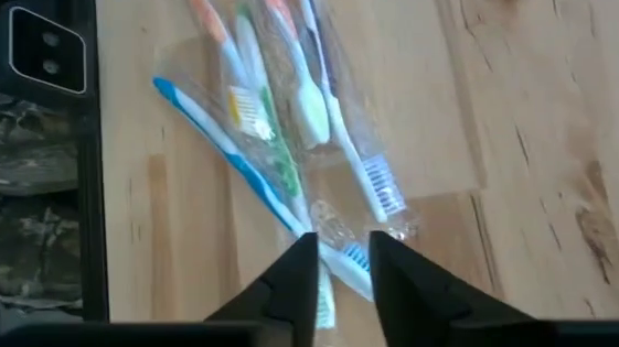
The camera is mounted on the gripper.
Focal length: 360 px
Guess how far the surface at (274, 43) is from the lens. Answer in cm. Looks like 20.0cm.
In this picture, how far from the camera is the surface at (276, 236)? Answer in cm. The surface at (276, 236) sits about 17.8cm away.
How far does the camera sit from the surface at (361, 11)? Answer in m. About 0.186m.
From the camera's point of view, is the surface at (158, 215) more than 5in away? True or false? True
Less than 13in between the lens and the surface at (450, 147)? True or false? True
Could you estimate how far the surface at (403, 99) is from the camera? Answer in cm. Its depth is about 16.8cm.
